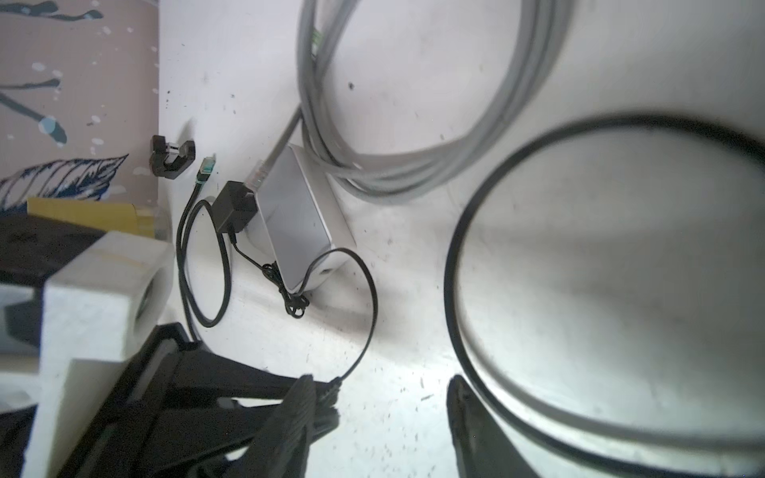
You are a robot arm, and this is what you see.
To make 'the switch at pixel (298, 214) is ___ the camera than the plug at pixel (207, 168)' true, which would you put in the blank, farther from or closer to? Closer to
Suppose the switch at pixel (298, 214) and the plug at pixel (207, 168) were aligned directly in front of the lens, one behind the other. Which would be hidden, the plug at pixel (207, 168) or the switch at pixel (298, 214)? The plug
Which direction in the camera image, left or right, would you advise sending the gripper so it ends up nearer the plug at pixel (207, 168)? Left
